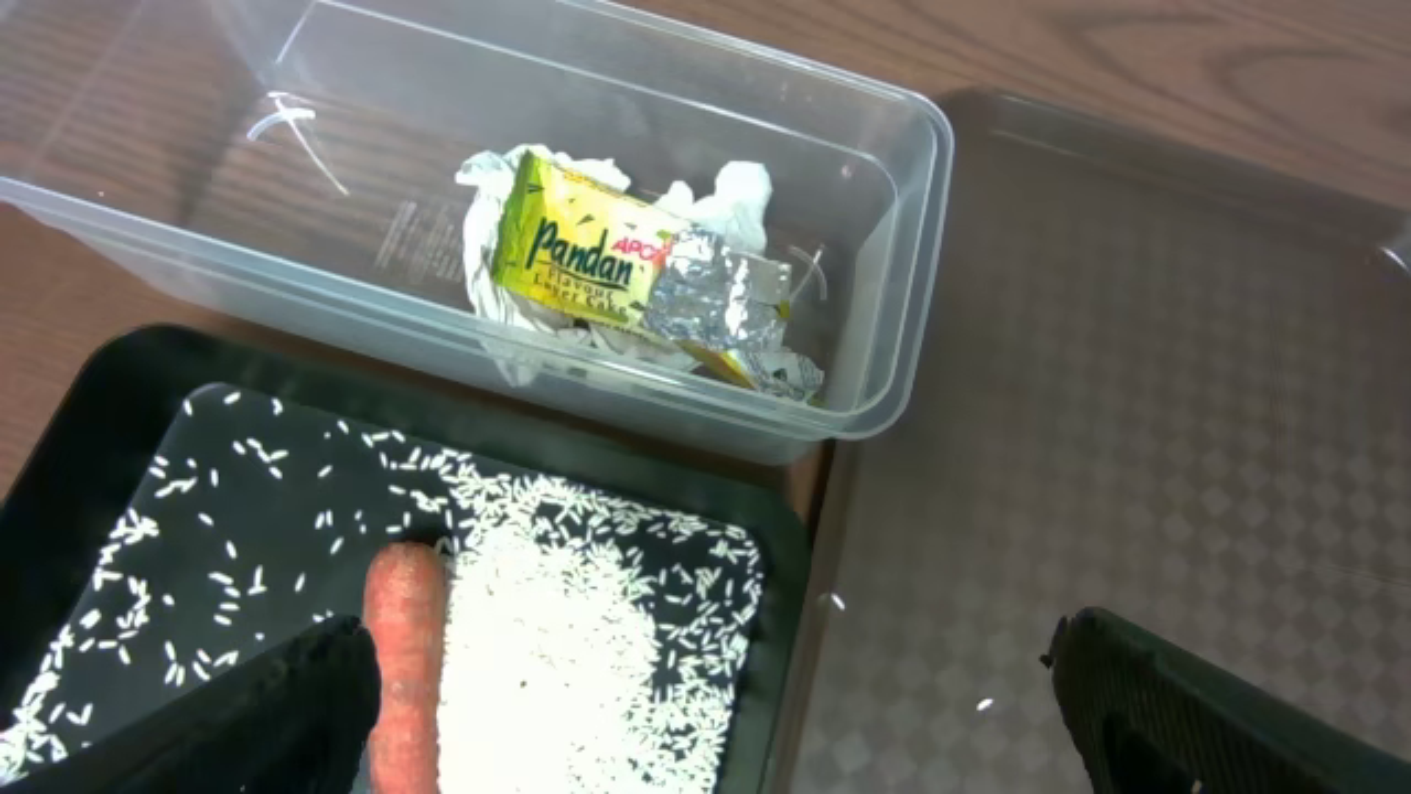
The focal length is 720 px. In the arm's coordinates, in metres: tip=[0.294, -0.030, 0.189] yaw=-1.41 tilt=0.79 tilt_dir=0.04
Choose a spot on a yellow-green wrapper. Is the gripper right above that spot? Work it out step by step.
Yellow-green wrapper: at (585, 239)
Going straight down, the gripper lands at: (648, 646)
Gap right in the image ≈ -0.031 m
Gap up in the image ≈ 0.150 m
Image right, in the arm's axes = (cos(yaw), sin(yaw)) = (cos(-1.41), sin(-1.41)) = (0.160, -0.987)
Image up, in the arm's axes = (-sin(yaw), cos(yaw)) = (0.987, 0.160)
Move = gap right × image right + gap up × image up = -0.031 × (0.160, -0.987) + 0.150 × (0.987, 0.160) = (0.143, 0.055) m
Goal = tip + move = (0.294, -0.030) + (0.143, 0.055) = (0.437, 0.025) m
Length of the move = √(0.143² + 0.055²) = 0.153 m
Lined up (within 0.02 m)? 0.153 ≥ 0.02, so no
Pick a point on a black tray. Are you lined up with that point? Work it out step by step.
Black tray: at (111, 426)
Going straight down, the gripper lands at: (648, 646)
Gap right in the image ≈ -0.203 m
Gap up in the image ≈ 0.074 m
Image right, in the arm's axes = (cos(yaw), sin(yaw)) = (cos(-1.41), sin(-1.41)) = (0.160, -0.987)
Image up, in the arm's axes = (-sin(yaw), cos(yaw)) = (0.987, 0.160)
Move = gap right × image right + gap up × image up = -0.203 × (0.160, -0.987) + 0.074 × (0.987, 0.160) = (0.041, 0.212) m
Goal = tip + move = (0.294, -0.030) + (0.041, 0.212) = (0.335, 0.182) m
Length of the move = √(0.041² + 0.212²) = 0.216 m
Lined up (within 0.02 m)? 0.216 ≥ 0.02, so no
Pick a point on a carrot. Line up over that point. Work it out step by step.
Carrot: at (404, 594)
Going straight down, the gripper lands at: (648, 646)
Gap right in the image ≈ -0.088 m
Gap up in the image ≈ 0.016 m
Image right, in the arm's axes = (cos(yaw), sin(yaw)) = (cos(-1.41), sin(-1.41)) = (0.160, -0.987)
Image up, in the arm's axes = (-sin(yaw), cos(yaw)) = (0.987, 0.160)
Move = gap right × image right + gap up × image up = -0.088 × (0.160, -0.987) + 0.016 × (0.987, 0.160) = (0.002, 0.089) m
Goal = tip + move = (0.294, -0.030) + (0.002, 0.089) = (0.296, 0.059) m
Length of the move = √(0.002² + 0.089²) = 0.089 m
Already lined up (within 0.02 m)? 0.089 ≥ 0.02, so no
